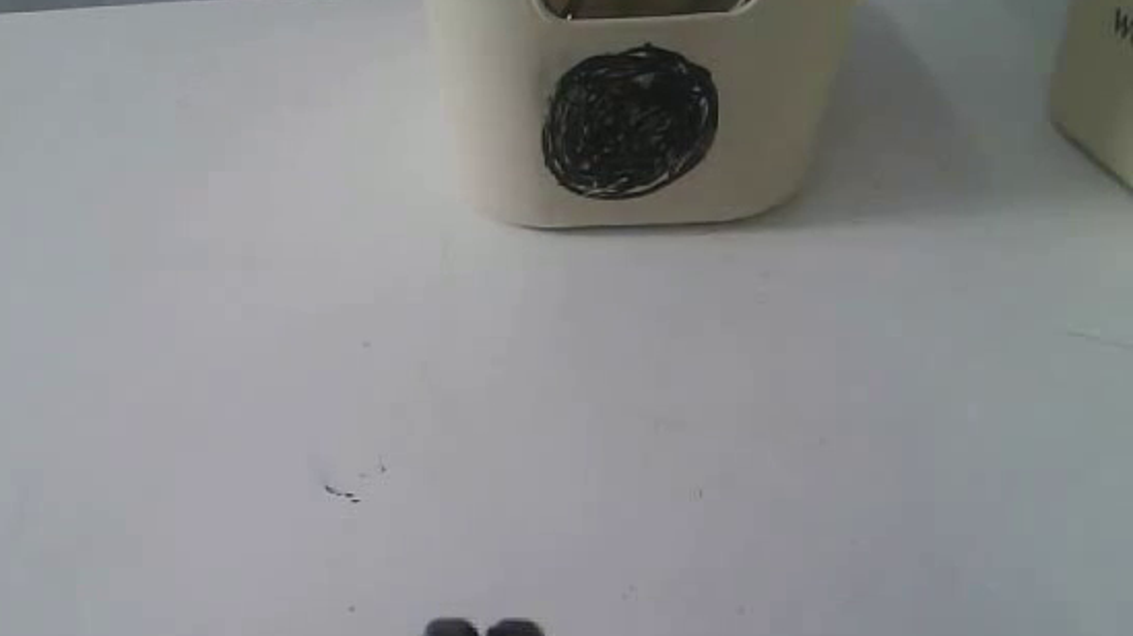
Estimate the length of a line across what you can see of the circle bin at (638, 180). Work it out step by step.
True size ≈ 13.8 cm
Opposite edges: (444, 100), (826, 100)
Size in pixels = 826 − 444 = 382 px
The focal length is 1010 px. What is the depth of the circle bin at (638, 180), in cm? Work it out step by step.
Distance = focal length × true size ÷ size in pixels = 1010 × 13.8 ÷ 382 = 36.5 cm
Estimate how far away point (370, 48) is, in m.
0.548
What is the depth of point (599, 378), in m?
0.339
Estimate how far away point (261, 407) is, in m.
0.336
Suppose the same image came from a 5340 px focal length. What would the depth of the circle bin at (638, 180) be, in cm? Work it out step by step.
Distance = focal length × true size ÷ size in pixels = 5340 × 13.8 ÷ 382 = 192.9 cm
